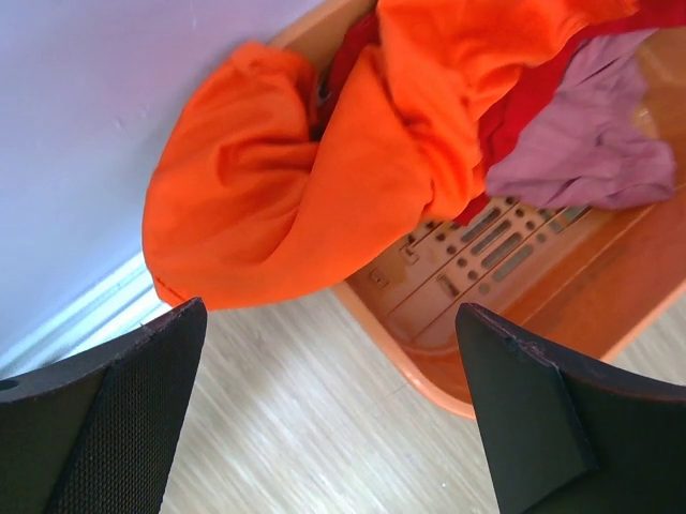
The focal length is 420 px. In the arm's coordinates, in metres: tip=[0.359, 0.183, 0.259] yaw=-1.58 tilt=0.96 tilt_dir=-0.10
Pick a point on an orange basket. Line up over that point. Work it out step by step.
Orange basket: pixel (504, 269)
Where the gripper would land: (300, 299)
Gap right in the picture ≈ 0.191 m
Gap up in the picture ≈ 0.029 m
Picture right, in the arm's axes = (cos(yaw), sin(yaw)) = (cos(-1.58), sin(-1.58)) = (-0.009, -1.000)
Picture up, in the arm's axes = (-sin(yaw), cos(yaw)) = (1.000, -0.009)
Move = gap right · picture right + gap up · picture up = 0.191 · (-0.009, -1.000) + 0.029 · (1.000, -0.009) = (0.027, -0.191) m
Goal = tip + move = (0.359, 0.183) + (0.027, -0.191) = (0.386, -0.008) m
Distance to move = √(0.027² + (-0.191)²) = 0.193 m
Lined up to begin with (within 0.02 m)? 0.193 ≥ 0.02, so no
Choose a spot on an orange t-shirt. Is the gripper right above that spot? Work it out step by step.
Orange t-shirt: pixel (300, 182)
Where the gripper would land: (300, 299)
Gap right in the picture ≈ -0.009 m
Gap up in the picture ≈ 0.067 m
Picture right, in the arm's axes = (cos(yaw), sin(yaw)) = (cos(-1.58), sin(-1.58)) = (-0.009, -1.000)
Picture up, in the arm's axes = (-sin(yaw), cos(yaw)) = (1.000, -0.009)
Move = gap right · picture right + gap up · picture up = -0.009 · (-0.009, -1.000) + 0.067 · (1.000, -0.009) = (0.067, 0.008) m
Goal = tip + move = (0.359, 0.183) + (0.067, 0.008) = (0.426, 0.191) m
Distance to move = √(0.067² + 0.008²) = 0.067 m
Lined up (within 0.02 m)? 0.067 ≥ 0.02, so no
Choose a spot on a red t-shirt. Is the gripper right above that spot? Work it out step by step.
Red t-shirt: pixel (525, 108)
Where the gripper would land: (300, 299)
Gap right in the picture ≈ 0.182 m
Gap up in the picture ≈ 0.160 m
Picture right, in the arm's axes = (cos(yaw), sin(yaw)) = (cos(-1.58), sin(-1.58)) = (-0.009, -1.000)
Picture up, in the arm's axes = (-sin(yaw), cos(yaw)) = (1.000, -0.009)
Move = gap right · picture right + gap up · picture up = 0.182 · (-0.009, -1.000) + 0.160 · (1.000, -0.009) = (0.158, -0.183) m
Goal = tip + move = (0.359, 0.183) + (0.158, -0.183) = (0.517, 0.000) m
Distance to move = √(0.158² + (-0.183)²) = 0.242 m
Lined up (within 0.02 m)? 0.242 ≥ 0.02, so no
